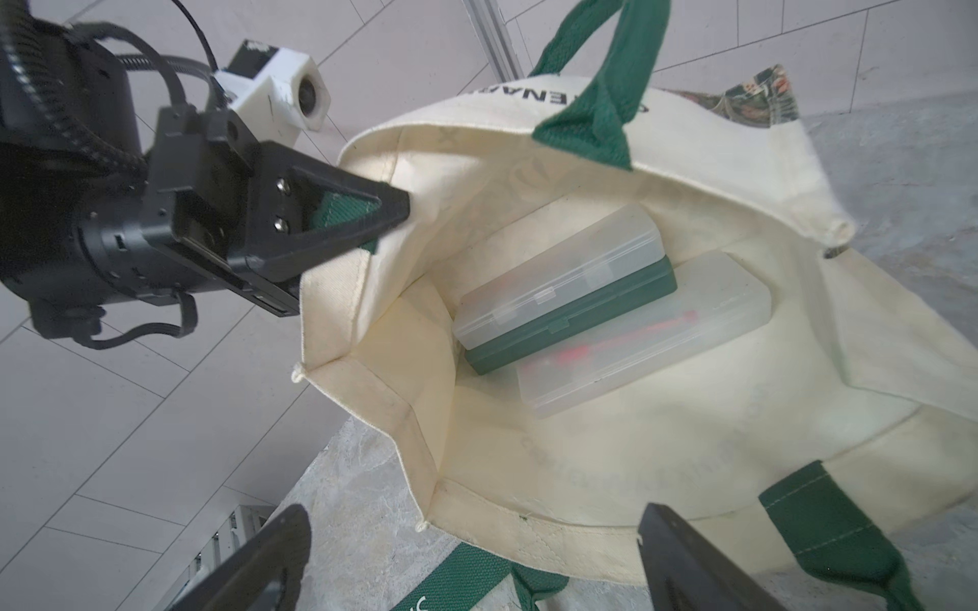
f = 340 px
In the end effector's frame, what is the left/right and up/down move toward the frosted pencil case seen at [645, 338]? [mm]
Right: 136 millimetres, down: 52 millimetres.
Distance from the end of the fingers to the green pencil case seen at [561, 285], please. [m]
0.225 metres.
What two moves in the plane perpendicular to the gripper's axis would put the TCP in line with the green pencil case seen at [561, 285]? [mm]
Right: 70 millimetres, down: 20 millimetres.
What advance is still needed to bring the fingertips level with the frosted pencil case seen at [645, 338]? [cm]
18.3 centimetres.
